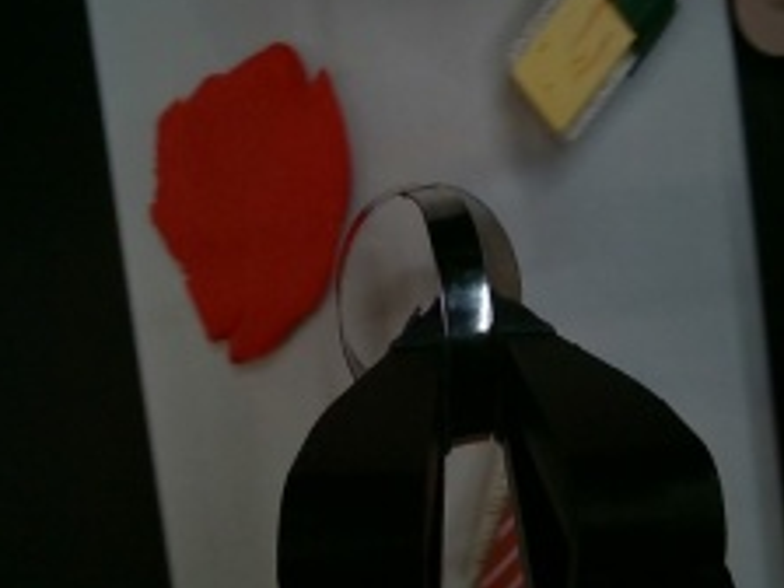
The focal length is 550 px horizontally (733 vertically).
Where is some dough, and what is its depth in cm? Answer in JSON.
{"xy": [250, 194], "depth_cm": 23.8}
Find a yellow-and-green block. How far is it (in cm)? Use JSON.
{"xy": [614, 19], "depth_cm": 20.1}
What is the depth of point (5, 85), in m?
0.258
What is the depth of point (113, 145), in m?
0.252
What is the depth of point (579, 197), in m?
0.238
